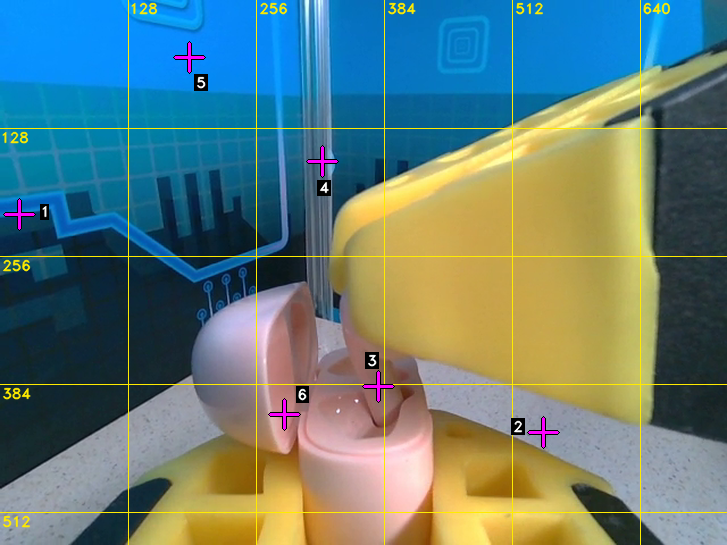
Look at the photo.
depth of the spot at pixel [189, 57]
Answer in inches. roughly 22.6 in
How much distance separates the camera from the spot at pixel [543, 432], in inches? roughly 21.8 in
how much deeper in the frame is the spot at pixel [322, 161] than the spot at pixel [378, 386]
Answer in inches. roughly 28.8 in
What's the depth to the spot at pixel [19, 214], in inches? roughly 17.4 in
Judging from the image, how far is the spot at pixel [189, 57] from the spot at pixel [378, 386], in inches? roughly 24.6 in
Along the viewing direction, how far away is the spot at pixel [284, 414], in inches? roughly 3.0 in
